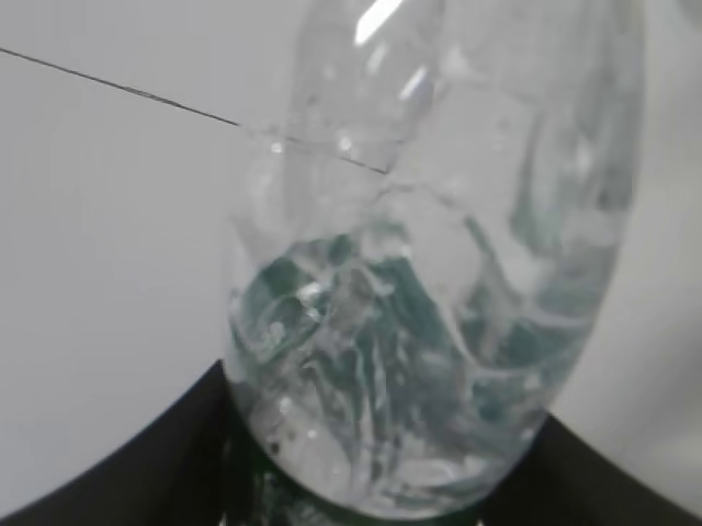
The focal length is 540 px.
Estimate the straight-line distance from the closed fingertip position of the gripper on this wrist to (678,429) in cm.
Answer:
13.0

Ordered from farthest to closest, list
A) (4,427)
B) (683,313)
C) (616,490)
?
(4,427) → (683,313) → (616,490)

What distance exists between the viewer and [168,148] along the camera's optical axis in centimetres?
43.1

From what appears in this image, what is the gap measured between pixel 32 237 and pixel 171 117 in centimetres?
13.7

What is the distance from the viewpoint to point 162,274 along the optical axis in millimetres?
405

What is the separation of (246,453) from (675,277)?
17.8 cm

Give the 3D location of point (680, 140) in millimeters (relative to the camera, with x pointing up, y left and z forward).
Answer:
(42, -133, 220)

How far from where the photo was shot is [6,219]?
0.399 m

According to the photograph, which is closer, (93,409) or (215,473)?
(215,473)

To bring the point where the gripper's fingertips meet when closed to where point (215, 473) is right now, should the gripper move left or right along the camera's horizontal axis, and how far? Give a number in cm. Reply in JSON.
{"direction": "left", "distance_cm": 2.3}

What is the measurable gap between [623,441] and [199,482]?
0.183 m

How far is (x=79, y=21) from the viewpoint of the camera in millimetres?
441

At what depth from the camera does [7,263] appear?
0.390 meters

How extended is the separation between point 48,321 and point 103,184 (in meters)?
0.108

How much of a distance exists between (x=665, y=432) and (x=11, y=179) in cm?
43.9

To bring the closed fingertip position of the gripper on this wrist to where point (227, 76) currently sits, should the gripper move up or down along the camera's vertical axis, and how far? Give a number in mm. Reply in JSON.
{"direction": "up", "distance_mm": 162}

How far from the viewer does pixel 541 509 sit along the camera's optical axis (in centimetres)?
7.1

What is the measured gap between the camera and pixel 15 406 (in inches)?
14.35

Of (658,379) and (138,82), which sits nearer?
(658,379)

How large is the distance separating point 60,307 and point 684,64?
1.322 feet

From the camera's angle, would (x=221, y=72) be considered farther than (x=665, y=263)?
Yes

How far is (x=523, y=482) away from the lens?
0.252ft

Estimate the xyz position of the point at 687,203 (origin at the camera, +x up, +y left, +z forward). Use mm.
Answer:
(16, -128, 208)

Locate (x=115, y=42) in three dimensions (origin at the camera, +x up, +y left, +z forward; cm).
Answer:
(16.3, 18.9, 43.6)

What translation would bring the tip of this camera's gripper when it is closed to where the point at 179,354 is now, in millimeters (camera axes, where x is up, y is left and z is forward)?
(-48, 127, 272)

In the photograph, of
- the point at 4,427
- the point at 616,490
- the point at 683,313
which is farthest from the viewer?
the point at 4,427

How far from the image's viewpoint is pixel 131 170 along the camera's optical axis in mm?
423
